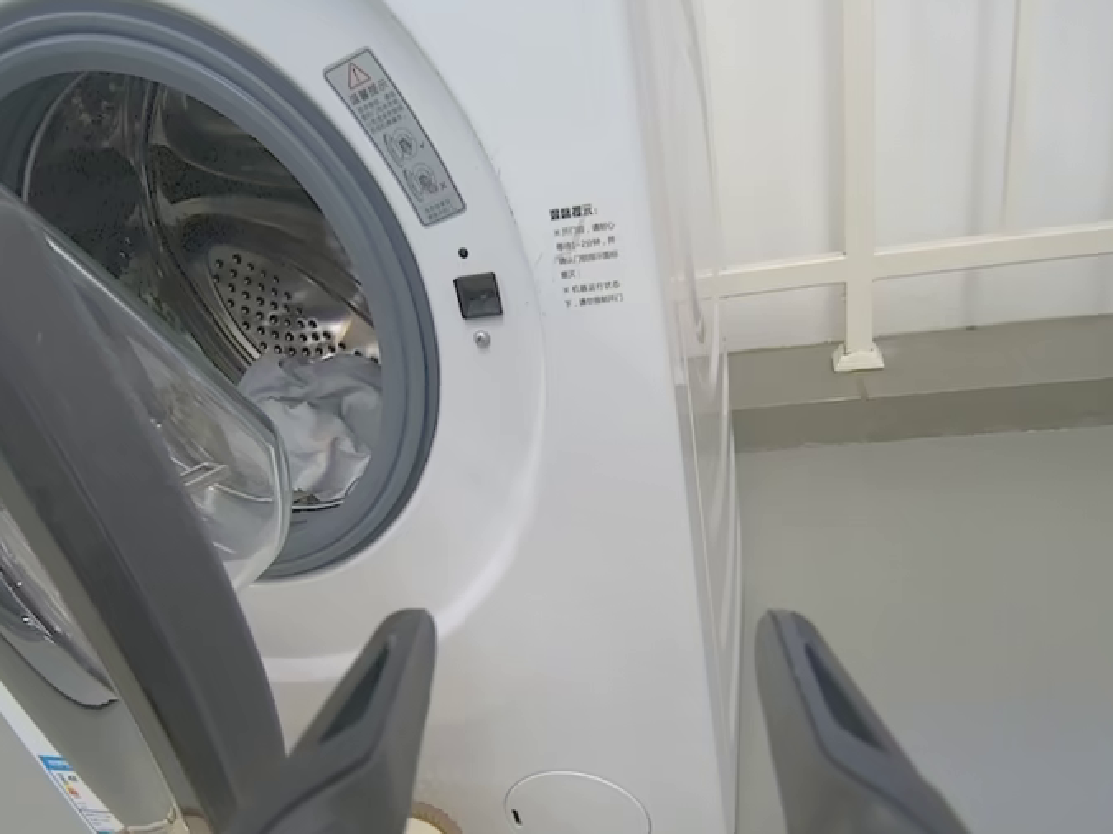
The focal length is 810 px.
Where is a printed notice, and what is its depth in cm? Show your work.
Position in the image: (589, 243)
Opposite edges: (583, 205), (591, 305)
Size in pixels = sqrt((591 - 583)**2 + (305 - 205)**2) = 100 px
Physical size ~ 4.3 cm
Depth = focal length * physical size / size in pixels = 810 * 4.3 / 100 = 34.8 cm
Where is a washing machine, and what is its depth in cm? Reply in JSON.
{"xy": [325, 127], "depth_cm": 37.2}
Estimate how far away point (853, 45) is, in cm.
94.1
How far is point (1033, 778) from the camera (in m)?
0.60
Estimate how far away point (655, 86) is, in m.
0.34
